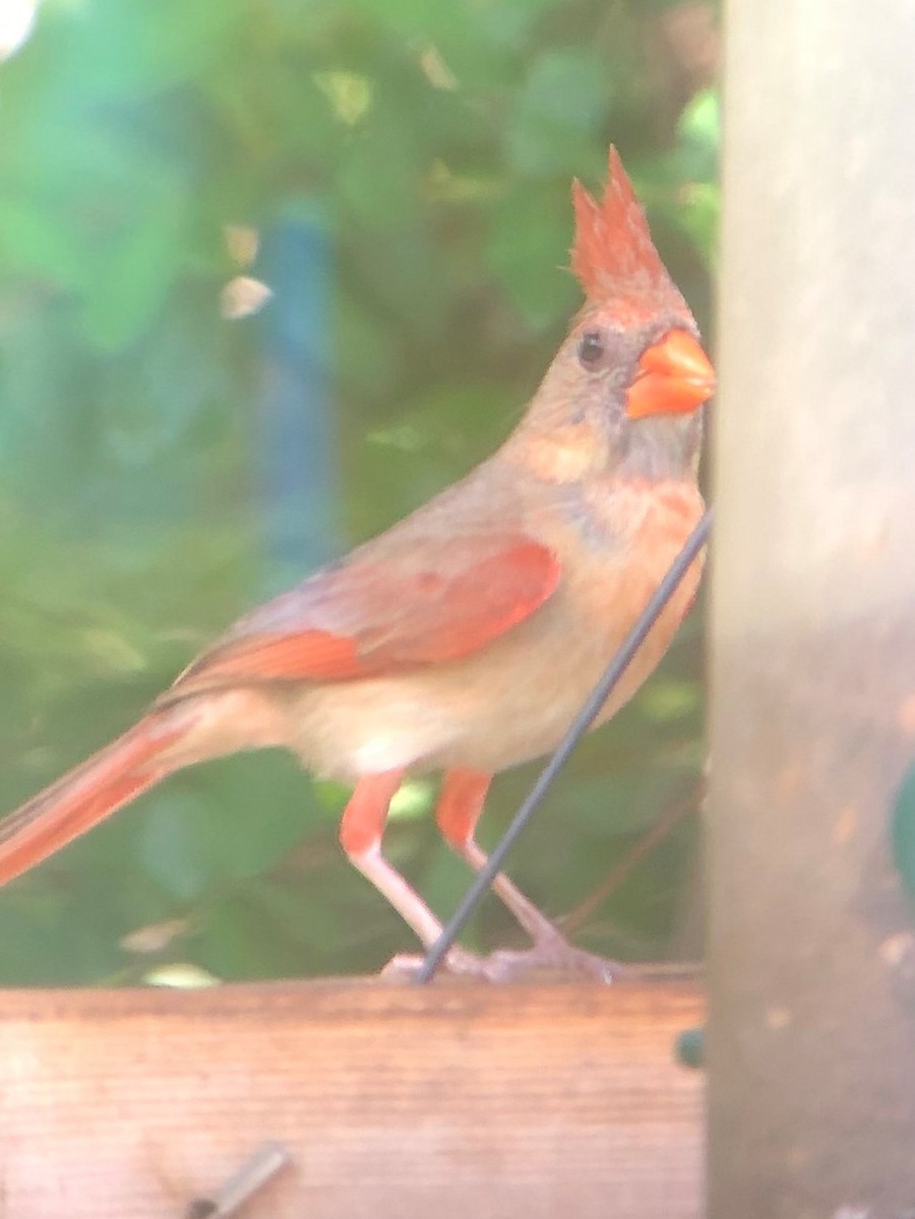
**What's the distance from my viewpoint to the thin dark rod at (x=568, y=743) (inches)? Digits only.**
25.9

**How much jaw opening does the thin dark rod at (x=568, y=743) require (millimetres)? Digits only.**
3

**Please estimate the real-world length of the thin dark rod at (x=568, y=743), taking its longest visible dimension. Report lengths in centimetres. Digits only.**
13.5

